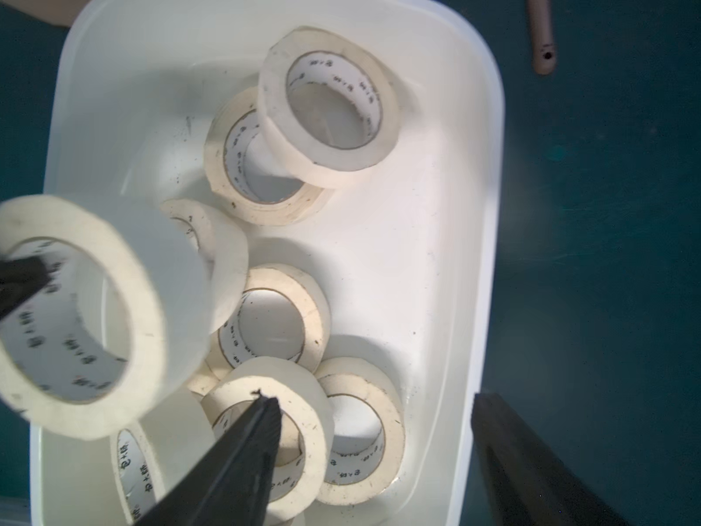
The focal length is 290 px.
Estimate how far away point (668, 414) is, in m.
0.305
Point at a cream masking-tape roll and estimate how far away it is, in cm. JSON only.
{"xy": [76, 389], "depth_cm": 15.4}
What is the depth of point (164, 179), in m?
0.300
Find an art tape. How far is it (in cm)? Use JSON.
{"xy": [234, 130], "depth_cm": 26.7}
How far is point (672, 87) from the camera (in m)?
0.293
